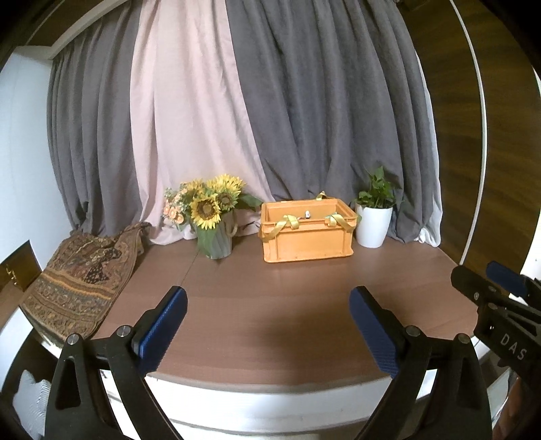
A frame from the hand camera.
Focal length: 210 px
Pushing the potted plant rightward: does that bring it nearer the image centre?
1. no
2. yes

1

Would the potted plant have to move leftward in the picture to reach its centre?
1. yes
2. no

1

